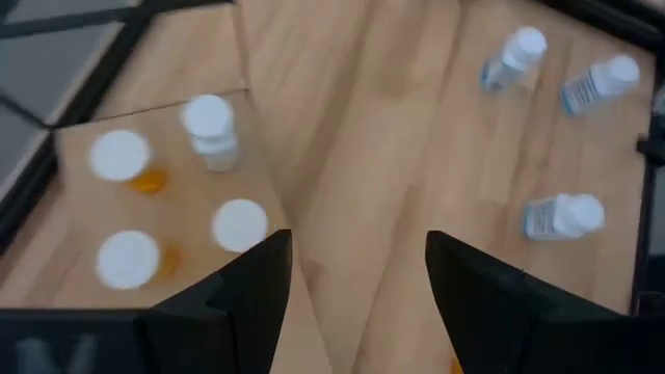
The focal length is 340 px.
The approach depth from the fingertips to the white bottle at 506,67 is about 14.7 inches.
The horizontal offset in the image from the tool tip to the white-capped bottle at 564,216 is 9.9 inches to the right.
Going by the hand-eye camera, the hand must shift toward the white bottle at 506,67 up.
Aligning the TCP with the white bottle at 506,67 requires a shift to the right.
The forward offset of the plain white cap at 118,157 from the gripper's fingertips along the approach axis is 6.9 inches.
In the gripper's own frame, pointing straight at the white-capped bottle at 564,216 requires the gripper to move down.
